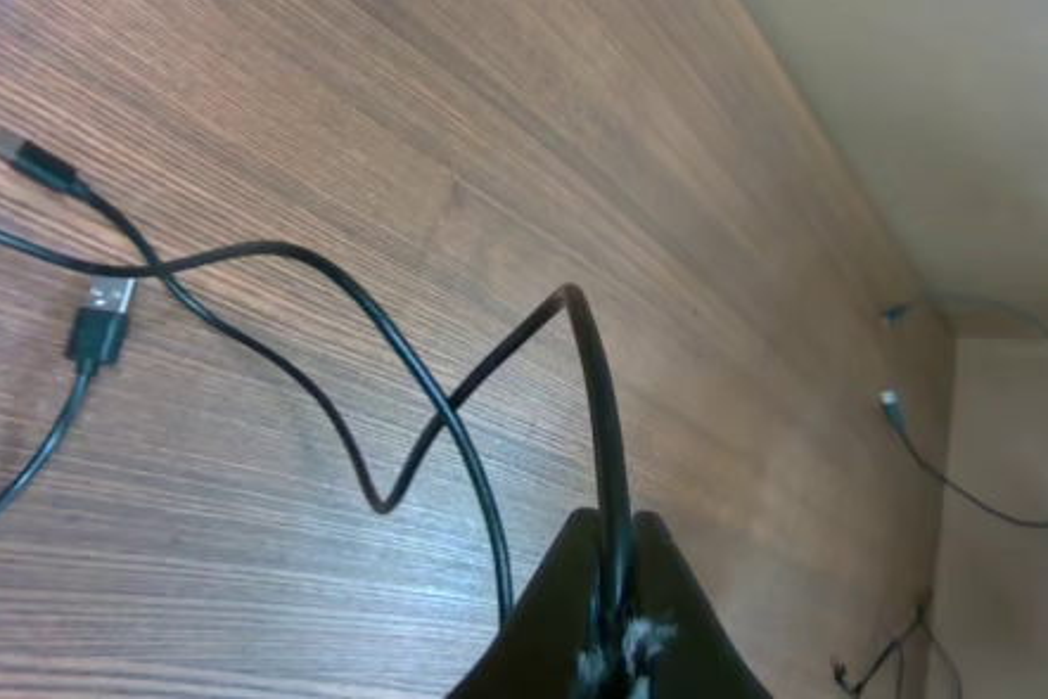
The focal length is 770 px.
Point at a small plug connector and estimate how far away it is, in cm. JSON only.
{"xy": [103, 321], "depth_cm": 24.5}
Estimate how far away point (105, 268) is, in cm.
24.9
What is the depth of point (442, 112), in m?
0.364
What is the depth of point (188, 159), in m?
0.271
